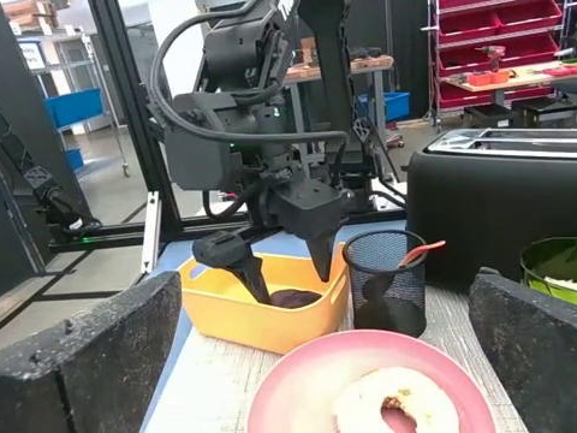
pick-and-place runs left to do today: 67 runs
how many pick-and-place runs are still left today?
67 runs

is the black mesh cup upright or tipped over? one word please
upright

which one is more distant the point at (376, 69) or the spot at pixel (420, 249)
the point at (376, 69)

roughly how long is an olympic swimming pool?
an olympic swimming pool is 50 metres long.

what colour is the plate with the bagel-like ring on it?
pink

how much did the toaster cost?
i can't tell what the toaster cost from a photo.

